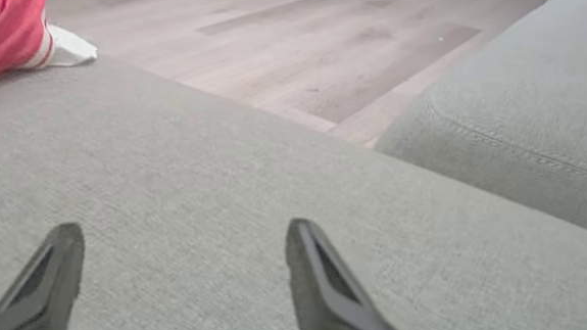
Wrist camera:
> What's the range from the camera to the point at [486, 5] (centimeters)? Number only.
266.7
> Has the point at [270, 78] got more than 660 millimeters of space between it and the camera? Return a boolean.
true
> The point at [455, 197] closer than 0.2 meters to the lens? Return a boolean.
false
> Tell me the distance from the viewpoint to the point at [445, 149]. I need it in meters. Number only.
0.502
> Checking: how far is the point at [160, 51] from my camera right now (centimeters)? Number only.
157.6
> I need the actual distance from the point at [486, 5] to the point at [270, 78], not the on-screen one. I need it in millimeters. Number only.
1600
